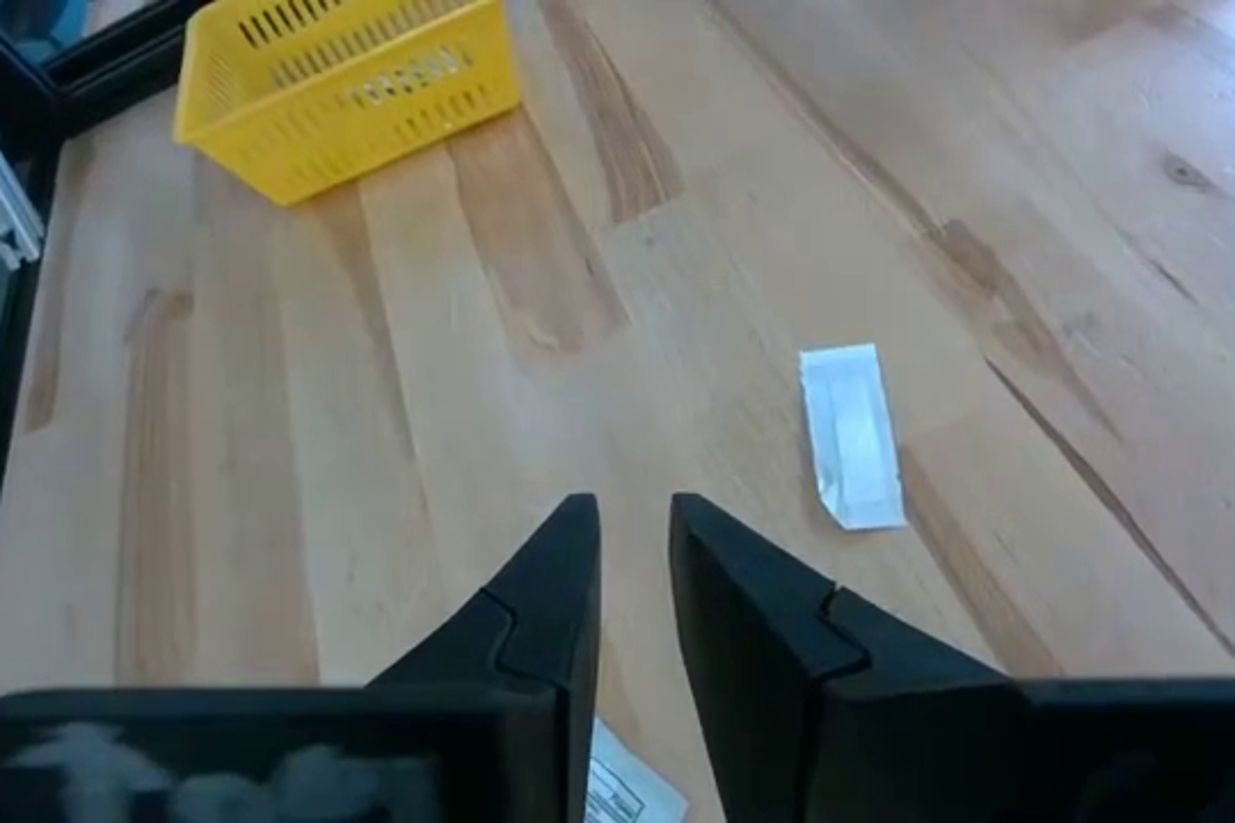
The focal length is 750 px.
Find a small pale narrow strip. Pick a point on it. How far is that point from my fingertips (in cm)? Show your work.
Where the fingertips would meet: at (653, 539), depth ≈ 10.9 cm
Small pale narrow strip: at (849, 435), depth ≈ 21.4 cm
Ahead = object depth - fingertip depth = 21.4 - 10.9 = 10.5 cm
Right of the fingertips ≈ 6.7 cm
Down from the fingertips ≈ -1.2 cm
Distance = √(ahead² + right² + down²) = √(10.5² + 6.7² + (-1.2)²) = 12.5 cm
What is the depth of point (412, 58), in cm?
30.1
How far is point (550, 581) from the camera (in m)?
0.077
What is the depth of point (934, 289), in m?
0.231
